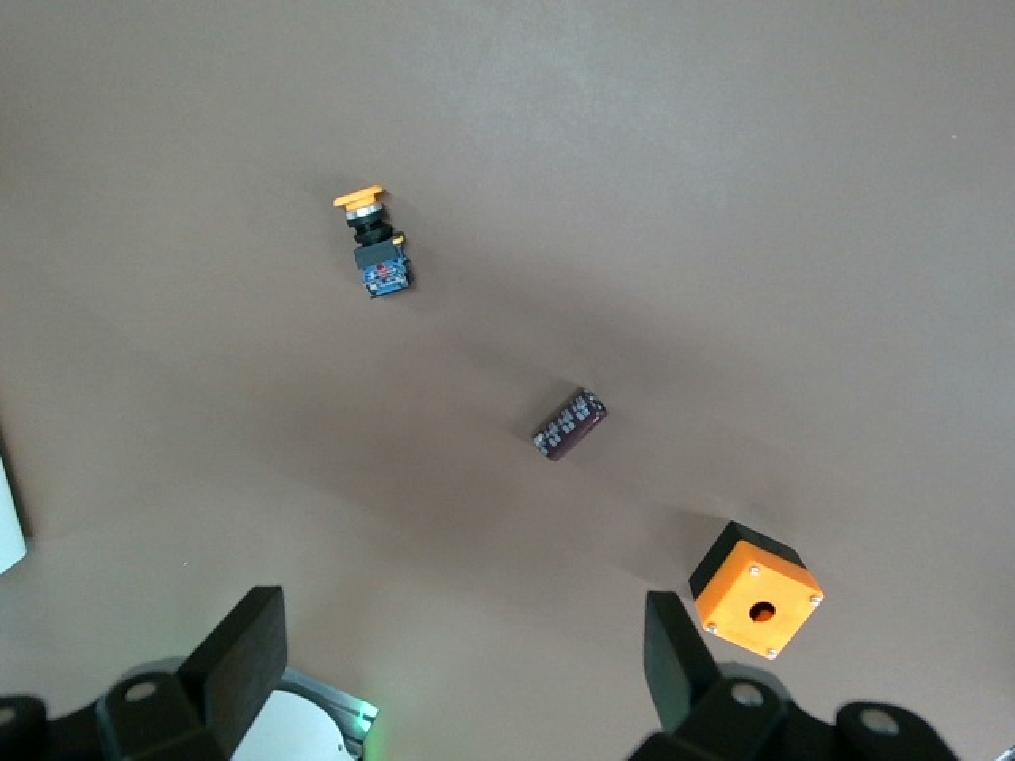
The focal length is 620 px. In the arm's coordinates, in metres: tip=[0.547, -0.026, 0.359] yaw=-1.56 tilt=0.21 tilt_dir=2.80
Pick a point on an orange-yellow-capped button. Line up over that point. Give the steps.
Orange-yellow-capped button: at (373, 246)
Spot straight below the gripper: (524, 322)
Offset right in the image ≈ -0.113 m
Offset up in the image ≈ 0.064 m
Image right, in the arm's axes = (cos(yaw), sin(yaw)) = (cos(-1.56), sin(-1.56)) = (0.011, -1.000)
Image up, in the arm's axes = (-sin(yaw), cos(yaw)) = (1.000, 0.011)
Move = offset right × image right + offset up × image up = -0.113 × (0.011, -1.000) + 0.064 × (1.000, 0.011) = (0.063, 0.114) m
New position = tip + move = (0.547, -0.026) + (0.063, 0.114) = (0.610, 0.088) m
Distance to move = √(0.063² + 0.114²) = 0.130 m
Lined up before the move (within 0.02 m)? 0.130 ≥ 0.02, so no
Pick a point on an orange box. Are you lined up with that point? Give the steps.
Orange box: at (757, 590)
Spot straight below the gripper: (524, 322)
Offset right in the image ≈ 0.194 m
Offset up in the image ≈ -0.212 m
Image right, in the arm's axes = (cos(yaw), sin(yaw)) = (cos(-1.56), sin(-1.56)) = (0.011, -1.000)
Image up, in the arm's axes = (-sin(yaw), cos(yaw)) = (1.000, 0.011)
Move = offset right × image right + offset up × image up = 0.194 × (0.011, -1.000) + (-0.212) × (1.000, 0.011) = (-0.210, -0.196) m
New position = tip + move = (0.547, -0.026) + (-0.210, -0.196) = (0.337, -0.222) m
Distance to move = √((-0.210)² + (-0.196)²) = 0.287 m
Lined up (within 0.02 m)? 0.287 ≥ 0.02, so no
